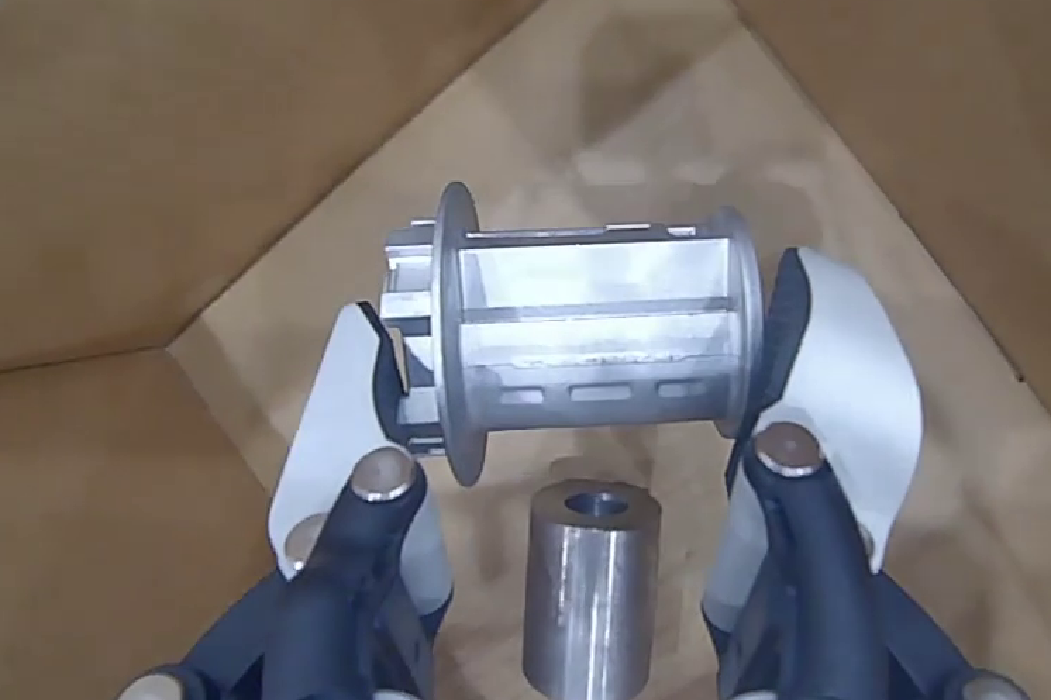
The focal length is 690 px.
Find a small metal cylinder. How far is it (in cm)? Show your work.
Location: (591, 552)
Endpoints: (525, 589), (655, 597)
Size in the image = √((655 - 525)² + (597 - 589)²) = 130 px
Real size ≈ 3.4 cm
Distance = focal length × real size / size in the image = 690 × 3.4 / 130 = 18.0 cm
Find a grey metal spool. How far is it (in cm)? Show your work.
Location: (598, 326)
Endpoints: (402, 344), (759, 278)
Size in the image = √((759 - 402)² + (344 - 278)²) = 363 px
Real size ≈ 5.8 cm
Distance = focal length × real size / size in the image = 690 × 5.8 / 363 = 11.0 cm
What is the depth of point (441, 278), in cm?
10.3
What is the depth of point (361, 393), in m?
0.103
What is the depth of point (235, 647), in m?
0.076
